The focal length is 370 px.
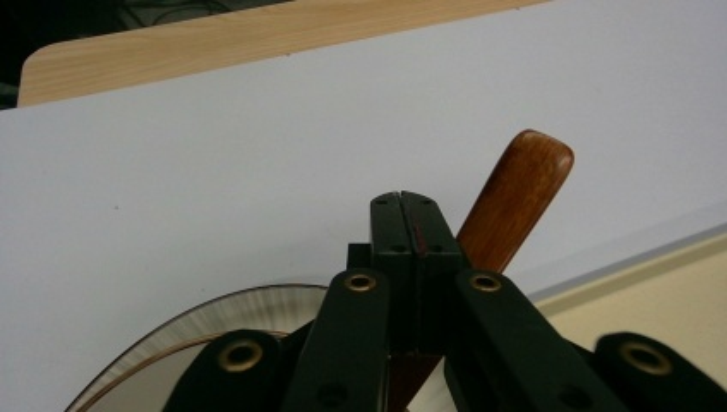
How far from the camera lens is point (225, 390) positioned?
0.05m

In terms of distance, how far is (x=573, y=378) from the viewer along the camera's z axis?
0.05 meters

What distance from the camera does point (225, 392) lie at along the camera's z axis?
52 millimetres

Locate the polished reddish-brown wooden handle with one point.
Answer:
(518, 196)
